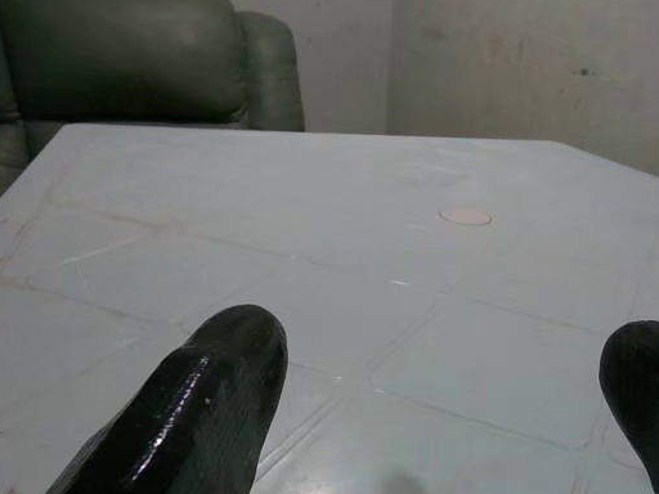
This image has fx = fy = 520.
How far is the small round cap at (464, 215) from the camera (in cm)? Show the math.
Real span ≈ 4.9 cm
Endpoints: (440, 213), (492, 219)
Span in pixels = √((492 - 440)² + (219 - 213)²) = 52 px
Depth = focal length · real span / span in pixels = 520 · 4.9 / 52 = 49.0 cm
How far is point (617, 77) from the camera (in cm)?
91.3
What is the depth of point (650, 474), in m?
0.09
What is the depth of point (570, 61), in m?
0.99
